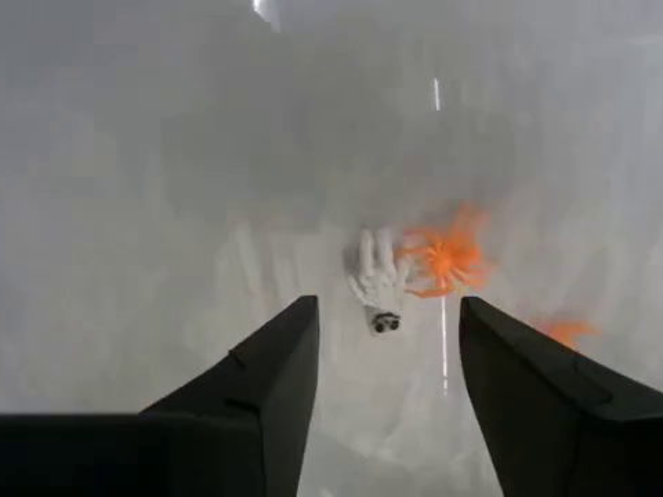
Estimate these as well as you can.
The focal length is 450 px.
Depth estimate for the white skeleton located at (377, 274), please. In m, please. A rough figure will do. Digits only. 0.14
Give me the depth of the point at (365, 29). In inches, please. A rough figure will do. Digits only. 5
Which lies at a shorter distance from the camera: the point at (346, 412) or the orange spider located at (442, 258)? orange spider located at (442, 258)
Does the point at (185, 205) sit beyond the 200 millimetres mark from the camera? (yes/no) No
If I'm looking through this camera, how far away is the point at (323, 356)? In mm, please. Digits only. 155
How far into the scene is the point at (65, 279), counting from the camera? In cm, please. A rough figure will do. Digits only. 14
